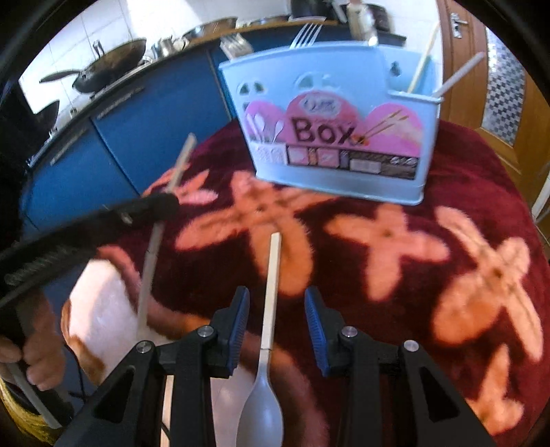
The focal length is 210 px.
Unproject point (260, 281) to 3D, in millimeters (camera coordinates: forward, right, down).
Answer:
(150, -11, 31)

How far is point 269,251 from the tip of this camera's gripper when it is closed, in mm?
45

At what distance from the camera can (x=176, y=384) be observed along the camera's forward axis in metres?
0.048

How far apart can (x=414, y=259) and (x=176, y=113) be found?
65.7 cm

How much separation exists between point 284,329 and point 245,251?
73 millimetres

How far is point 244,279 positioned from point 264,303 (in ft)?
0.085

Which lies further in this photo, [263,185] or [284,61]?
[263,185]

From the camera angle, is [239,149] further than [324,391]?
Yes

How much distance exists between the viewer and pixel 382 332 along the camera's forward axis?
0.108 metres

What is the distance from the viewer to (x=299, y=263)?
5.99 inches

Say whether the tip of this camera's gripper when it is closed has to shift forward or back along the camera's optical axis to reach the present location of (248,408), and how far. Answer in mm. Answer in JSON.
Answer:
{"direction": "back", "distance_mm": 41}

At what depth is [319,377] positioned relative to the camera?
10.1 cm

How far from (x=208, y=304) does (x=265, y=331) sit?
0.168ft

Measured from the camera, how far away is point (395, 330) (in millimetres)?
106

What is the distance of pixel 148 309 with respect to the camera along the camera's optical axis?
152mm

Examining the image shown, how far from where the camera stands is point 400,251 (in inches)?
5.51

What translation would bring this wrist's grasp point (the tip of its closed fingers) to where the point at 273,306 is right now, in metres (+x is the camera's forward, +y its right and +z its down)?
(0.001, -0.002, 0.007)

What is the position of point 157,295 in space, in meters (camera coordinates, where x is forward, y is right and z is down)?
(0.160, -0.104, 0.050)

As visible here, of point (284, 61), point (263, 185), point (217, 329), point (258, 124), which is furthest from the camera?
point (263, 185)

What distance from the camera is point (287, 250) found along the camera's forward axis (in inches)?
6.37

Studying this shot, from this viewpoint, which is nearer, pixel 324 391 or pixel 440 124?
pixel 324 391

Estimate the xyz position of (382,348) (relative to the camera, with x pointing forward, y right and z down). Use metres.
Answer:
(0.068, 0.042, 0.044)

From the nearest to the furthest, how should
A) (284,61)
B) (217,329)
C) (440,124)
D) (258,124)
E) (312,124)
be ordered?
(217,329), (284,61), (312,124), (258,124), (440,124)

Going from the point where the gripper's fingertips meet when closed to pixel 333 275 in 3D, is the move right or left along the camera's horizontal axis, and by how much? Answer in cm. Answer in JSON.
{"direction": "right", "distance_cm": 3.9}

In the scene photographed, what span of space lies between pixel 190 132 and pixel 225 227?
52.8cm

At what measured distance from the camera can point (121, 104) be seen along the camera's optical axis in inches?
14.44

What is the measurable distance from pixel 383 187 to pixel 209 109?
23.44 inches
